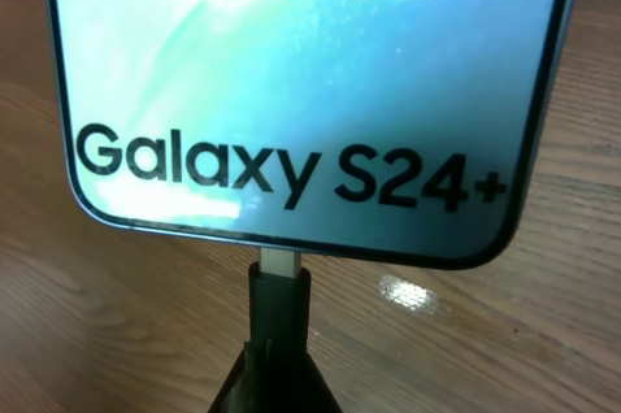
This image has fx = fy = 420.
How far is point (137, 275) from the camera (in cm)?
40.8
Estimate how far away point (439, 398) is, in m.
0.29
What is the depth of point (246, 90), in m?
0.06
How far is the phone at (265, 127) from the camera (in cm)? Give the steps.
Physical size ~ 7.2 cm
Edges: (63, 127), (541, 127)
Size in the image = 541 - 63 = 478 px
Distance from the camera = focal length * physical size / size in the image = 420 * 7.2 / 478 = 6.3 cm
